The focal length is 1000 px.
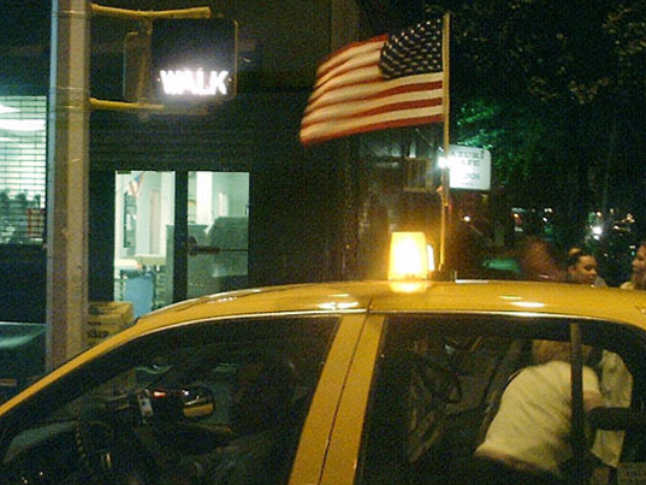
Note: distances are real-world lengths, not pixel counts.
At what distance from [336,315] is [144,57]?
4.10m

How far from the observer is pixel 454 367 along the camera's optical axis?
3345 mm

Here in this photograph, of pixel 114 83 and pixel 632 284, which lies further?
pixel 114 83

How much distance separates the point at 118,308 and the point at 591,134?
13105 mm

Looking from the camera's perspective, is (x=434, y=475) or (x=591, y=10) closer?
(x=434, y=475)

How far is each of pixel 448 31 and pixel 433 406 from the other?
3370 millimetres

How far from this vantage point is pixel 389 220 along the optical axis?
1514cm

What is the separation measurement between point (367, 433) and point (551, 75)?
54.1 ft

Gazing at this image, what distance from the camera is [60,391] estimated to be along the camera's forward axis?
3002 mm

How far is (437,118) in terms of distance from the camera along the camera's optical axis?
20.1ft

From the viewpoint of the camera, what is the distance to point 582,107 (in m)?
18.5

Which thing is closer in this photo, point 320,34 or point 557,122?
point 320,34

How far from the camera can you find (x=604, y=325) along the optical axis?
2.94 meters

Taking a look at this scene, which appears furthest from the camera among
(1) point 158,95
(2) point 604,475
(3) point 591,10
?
(3) point 591,10

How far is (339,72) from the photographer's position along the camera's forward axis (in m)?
7.73

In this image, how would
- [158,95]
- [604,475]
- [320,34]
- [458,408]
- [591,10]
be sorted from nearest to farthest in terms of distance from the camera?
1. [604,475]
2. [458,408]
3. [158,95]
4. [320,34]
5. [591,10]

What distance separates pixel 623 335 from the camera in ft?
9.59

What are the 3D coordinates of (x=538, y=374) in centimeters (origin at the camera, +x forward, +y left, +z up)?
(315, -67, -41)

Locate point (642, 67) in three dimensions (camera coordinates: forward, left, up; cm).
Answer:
(1711, -535, 292)

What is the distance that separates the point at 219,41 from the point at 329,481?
15.6 feet

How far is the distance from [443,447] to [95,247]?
10.1 m

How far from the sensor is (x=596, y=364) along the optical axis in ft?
9.86

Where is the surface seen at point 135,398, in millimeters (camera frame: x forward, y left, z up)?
(3672, 693, -577)
